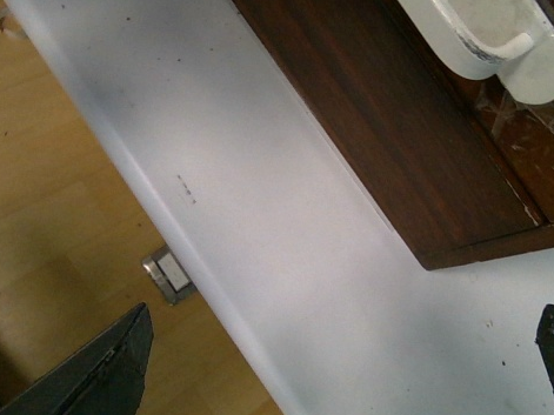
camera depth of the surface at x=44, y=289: 916 mm.
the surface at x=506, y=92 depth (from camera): 192 mm.
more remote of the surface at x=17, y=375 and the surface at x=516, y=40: The surface at x=17, y=375.
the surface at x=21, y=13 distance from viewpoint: 291 mm.
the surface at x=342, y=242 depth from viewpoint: 308 mm.
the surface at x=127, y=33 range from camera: 303 mm.
